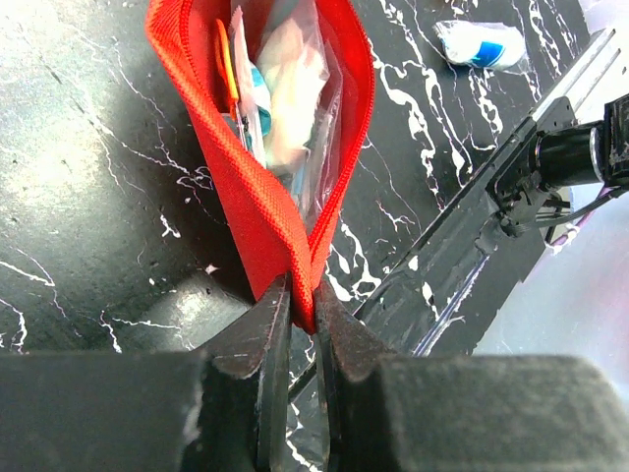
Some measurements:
From where the camera is, is the point at (300,244) the more distant one compared to the point at (129,348)?
(A) Yes
(B) No
B
What is the range offset of the point at (577,278) behind the point at (340,253)?
(A) 19.7 centimeters
(B) 34.2 centimeters
(C) 103.5 centimeters
(D) 59.5 centimeters
A
how far the point at (532,227) from the red fabric at (257,188)
(A) 38.6 centimeters
(B) 69.0 centimeters
(C) 123.3 centimeters
A
What depth does the camera see the red fabric at (257,188) at?
(A) 3.1 centimeters
(B) 12.2 centimeters
(C) 6.1 centimeters
(D) 24.3 centimeters
B
What's the distance from my viewpoint to the point at (127,87)?
(A) 43.9 centimeters
(B) 20.9 centimeters
B
